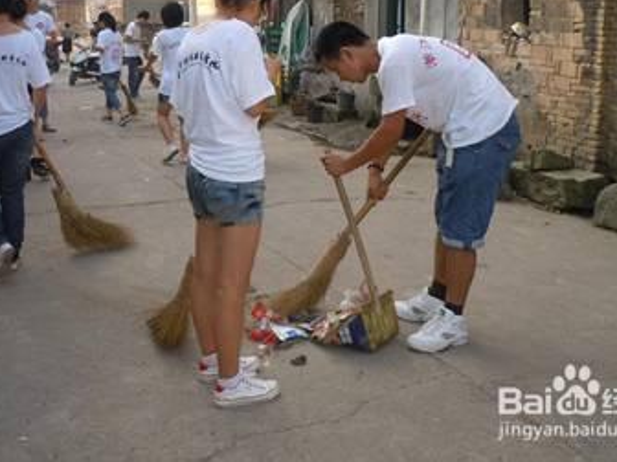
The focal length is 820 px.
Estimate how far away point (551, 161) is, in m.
6.500
